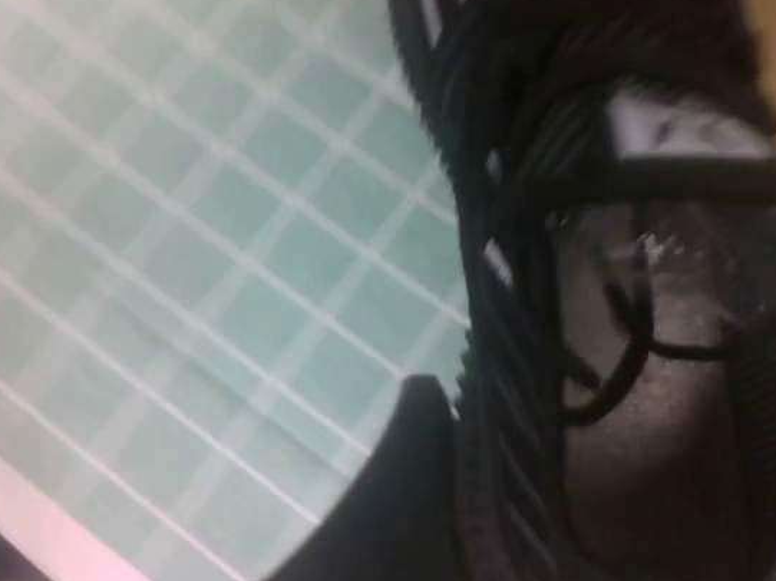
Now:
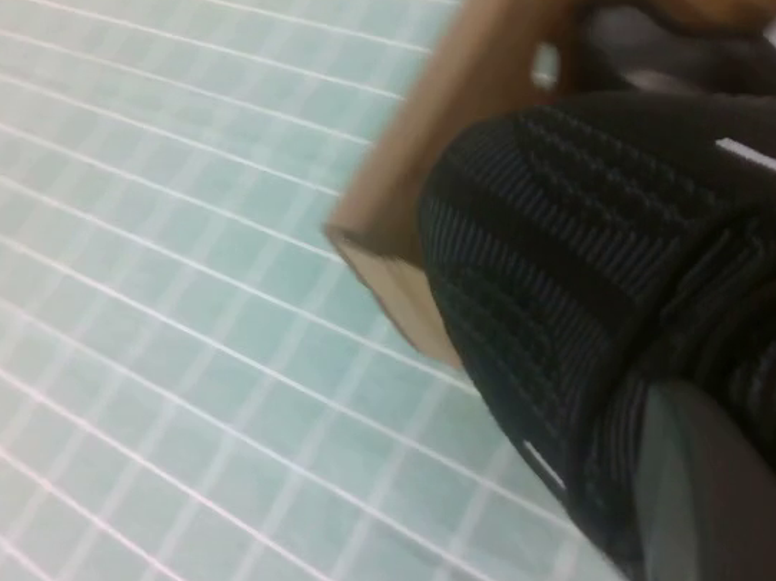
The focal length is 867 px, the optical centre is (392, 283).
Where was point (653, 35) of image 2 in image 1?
out of view
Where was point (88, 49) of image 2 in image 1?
out of view
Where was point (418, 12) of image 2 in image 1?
out of view
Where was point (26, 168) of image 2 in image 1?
out of view
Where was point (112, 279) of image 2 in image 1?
out of view
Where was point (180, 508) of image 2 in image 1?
[100, 30]
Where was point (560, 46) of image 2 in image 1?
out of view
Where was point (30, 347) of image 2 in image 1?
out of view
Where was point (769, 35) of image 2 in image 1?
out of view
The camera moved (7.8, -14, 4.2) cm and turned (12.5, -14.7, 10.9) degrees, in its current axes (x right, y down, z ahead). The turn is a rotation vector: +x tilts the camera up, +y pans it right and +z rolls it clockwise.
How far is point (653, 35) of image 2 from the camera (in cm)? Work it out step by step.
In image 1: out of view, so can't triangulate
Estimated depth ≈ 42.7 cm
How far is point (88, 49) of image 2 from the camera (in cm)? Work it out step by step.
In image 1: out of view, so can't triangulate
Estimated depth ≈ 75.9 cm
